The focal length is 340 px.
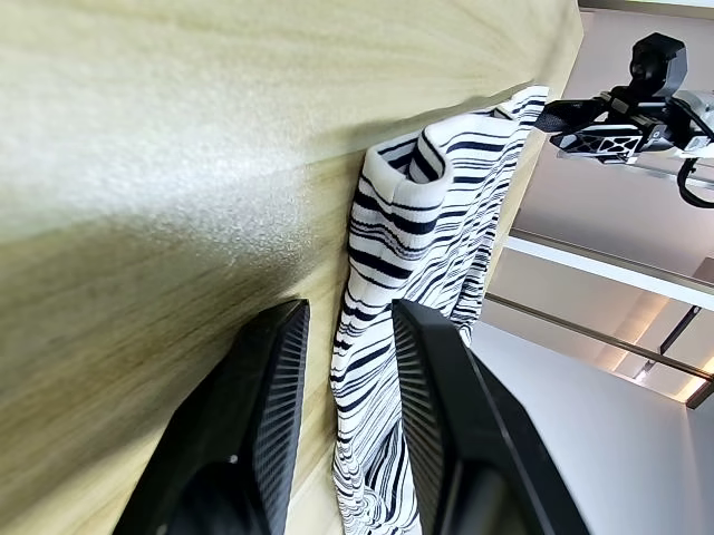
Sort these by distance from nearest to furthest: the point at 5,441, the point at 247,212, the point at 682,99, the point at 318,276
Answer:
the point at 5,441
the point at 247,212
the point at 318,276
the point at 682,99

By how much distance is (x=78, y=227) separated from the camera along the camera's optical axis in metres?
0.051

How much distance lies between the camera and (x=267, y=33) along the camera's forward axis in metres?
0.065

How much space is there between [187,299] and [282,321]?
0.020 metres

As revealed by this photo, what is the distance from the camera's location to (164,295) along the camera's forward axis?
0.066m

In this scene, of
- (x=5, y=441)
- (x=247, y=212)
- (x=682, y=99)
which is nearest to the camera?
(x=5, y=441)

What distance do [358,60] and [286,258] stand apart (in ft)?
0.181

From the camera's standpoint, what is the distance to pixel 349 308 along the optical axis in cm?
13.4

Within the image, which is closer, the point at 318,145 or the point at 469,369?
the point at 469,369

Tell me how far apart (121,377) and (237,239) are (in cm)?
3.5

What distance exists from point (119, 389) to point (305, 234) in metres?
0.055

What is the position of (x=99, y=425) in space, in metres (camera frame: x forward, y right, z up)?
(0.065, -0.049, -0.027)

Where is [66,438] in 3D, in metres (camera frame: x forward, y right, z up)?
(0.061, -0.052, -0.028)

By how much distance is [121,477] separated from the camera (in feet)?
0.241

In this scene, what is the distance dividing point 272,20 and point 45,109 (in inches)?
1.70

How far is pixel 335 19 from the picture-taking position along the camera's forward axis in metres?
0.078

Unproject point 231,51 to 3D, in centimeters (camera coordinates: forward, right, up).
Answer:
(6.1, -2.2, 4.2)

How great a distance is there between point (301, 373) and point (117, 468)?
0.044m

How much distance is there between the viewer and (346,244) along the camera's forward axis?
4.60 inches

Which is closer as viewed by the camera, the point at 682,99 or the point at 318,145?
the point at 318,145

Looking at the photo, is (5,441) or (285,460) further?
(285,460)

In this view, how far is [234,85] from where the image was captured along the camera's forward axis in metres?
0.063

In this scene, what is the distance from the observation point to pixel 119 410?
6.7cm
